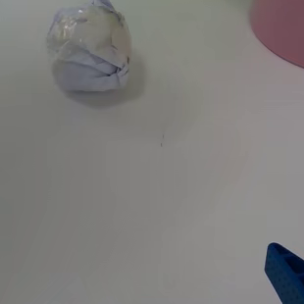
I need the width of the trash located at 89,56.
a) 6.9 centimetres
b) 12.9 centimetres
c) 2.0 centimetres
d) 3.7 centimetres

a) 6.9 centimetres

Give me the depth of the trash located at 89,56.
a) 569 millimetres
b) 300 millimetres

b) 300 millimetres

